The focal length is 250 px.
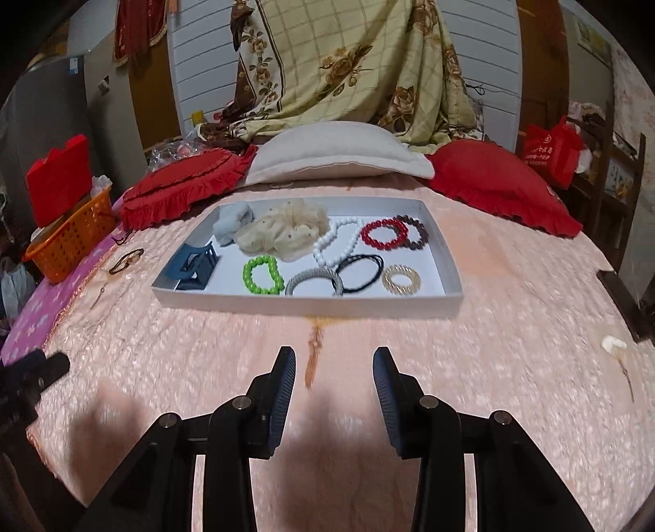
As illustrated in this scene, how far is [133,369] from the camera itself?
198 mm

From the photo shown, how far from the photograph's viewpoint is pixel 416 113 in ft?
2.57

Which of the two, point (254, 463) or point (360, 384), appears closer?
point (254, 463)

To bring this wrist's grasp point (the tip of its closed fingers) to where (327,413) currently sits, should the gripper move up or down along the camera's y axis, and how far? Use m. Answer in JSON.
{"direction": "down", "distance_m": 0.055}

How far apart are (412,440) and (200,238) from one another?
1.244 feet

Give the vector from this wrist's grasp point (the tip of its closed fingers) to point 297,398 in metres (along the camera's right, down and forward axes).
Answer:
(-0.026, 0.047, 0.054)

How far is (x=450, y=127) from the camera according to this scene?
0.81 meters

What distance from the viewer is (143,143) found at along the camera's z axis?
102.0 centimetres

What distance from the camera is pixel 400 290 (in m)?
0.25

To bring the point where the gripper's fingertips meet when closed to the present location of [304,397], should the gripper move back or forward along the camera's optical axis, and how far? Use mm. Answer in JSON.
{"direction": "forward", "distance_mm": 53}

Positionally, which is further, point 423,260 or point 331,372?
point 423,260

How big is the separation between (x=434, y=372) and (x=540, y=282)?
0.720 feet

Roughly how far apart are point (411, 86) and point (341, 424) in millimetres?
1066

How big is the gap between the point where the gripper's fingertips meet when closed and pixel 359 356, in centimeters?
8.4

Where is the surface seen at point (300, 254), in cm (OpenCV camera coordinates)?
(-3.7, -4.4, 30.9)

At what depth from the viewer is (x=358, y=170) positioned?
1.479 feet

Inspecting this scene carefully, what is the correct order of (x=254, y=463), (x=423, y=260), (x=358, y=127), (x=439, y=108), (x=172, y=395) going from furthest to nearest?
(x=439, y=108) → (x=358, y=127) → (x=423, y=260) → (x=172, y=395) → (x=254, y=463)

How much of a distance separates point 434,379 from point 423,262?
15.4cm

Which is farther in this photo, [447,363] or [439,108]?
[439,108]

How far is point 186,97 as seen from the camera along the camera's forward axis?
877 millimetres

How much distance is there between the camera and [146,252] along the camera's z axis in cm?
36.5

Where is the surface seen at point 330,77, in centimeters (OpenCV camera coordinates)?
(0.4, -82.1, 71.7)

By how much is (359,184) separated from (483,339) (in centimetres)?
39.6

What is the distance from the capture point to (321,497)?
0.12 meters

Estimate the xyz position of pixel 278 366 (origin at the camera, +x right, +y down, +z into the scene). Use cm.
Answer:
(-2.1, 3.2, 10.1)

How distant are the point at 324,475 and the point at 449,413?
11.8cm

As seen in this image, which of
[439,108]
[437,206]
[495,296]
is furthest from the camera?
[439,108]
